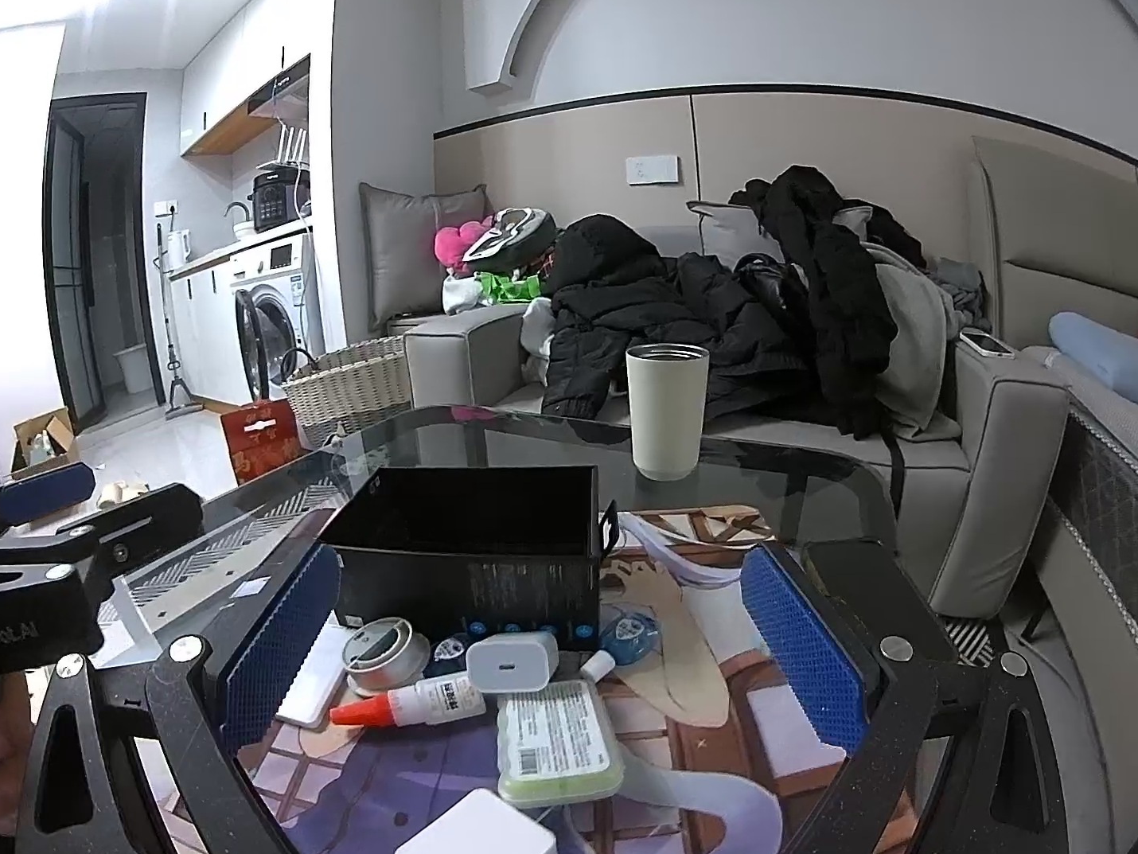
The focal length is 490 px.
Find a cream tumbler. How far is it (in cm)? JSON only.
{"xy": [666, 411], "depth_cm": 46.0}
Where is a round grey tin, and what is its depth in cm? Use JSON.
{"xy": [383, 656], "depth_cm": 23.8}
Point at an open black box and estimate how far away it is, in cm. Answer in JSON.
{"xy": [475, 559], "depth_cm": 25.9}
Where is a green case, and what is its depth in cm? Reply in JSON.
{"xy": [559, 739], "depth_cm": 18.2}
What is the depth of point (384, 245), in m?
1.499
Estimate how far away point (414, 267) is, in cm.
155.0
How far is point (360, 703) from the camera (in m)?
0.213
